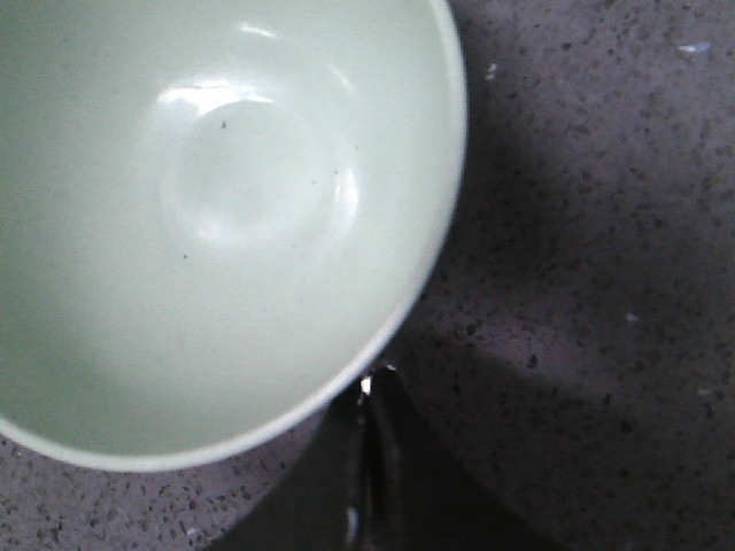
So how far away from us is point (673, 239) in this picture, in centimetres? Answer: 14.5 cm or so.
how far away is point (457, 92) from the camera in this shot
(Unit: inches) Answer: 4.3 in from the camera.
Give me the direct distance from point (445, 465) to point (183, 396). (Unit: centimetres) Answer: Best guess: 7.5 cm.
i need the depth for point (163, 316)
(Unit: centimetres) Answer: About 15.2 cm from the camera.
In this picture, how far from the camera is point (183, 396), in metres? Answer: 0.132 m, roughly.
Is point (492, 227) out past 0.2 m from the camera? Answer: nope
